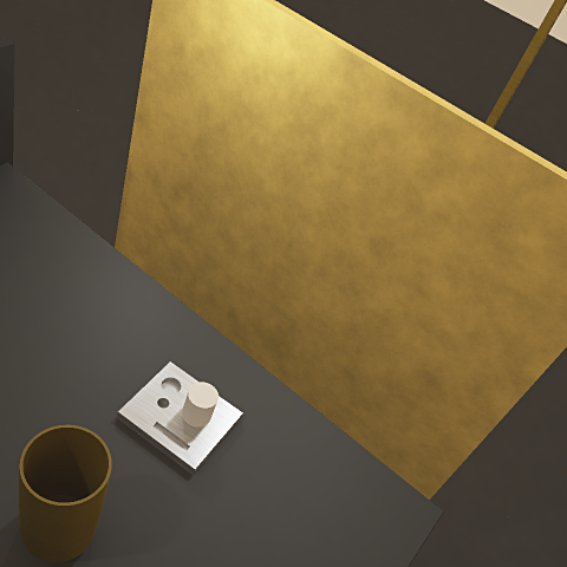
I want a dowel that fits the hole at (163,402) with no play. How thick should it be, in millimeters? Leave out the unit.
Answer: 17
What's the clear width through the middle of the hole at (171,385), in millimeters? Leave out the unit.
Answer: 28
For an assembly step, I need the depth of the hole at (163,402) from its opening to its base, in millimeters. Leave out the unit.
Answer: 12
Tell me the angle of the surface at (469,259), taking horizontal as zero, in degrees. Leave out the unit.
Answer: 90
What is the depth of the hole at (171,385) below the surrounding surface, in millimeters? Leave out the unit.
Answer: 8
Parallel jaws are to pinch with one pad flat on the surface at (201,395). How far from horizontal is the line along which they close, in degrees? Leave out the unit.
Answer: 90
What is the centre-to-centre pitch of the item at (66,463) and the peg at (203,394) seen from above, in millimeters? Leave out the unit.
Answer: 233
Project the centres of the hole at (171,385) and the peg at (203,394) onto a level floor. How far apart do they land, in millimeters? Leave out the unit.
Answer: 57
